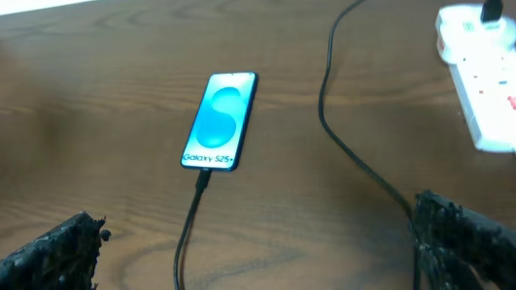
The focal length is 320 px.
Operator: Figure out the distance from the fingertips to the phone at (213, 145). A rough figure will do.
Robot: roughly 31 centimeters
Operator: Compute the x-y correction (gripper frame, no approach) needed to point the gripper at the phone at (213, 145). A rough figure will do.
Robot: left by 4 centimeters; down by 13 centimeters
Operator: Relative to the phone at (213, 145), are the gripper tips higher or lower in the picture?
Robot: lower
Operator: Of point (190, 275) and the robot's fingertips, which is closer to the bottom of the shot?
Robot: point (190, 275)
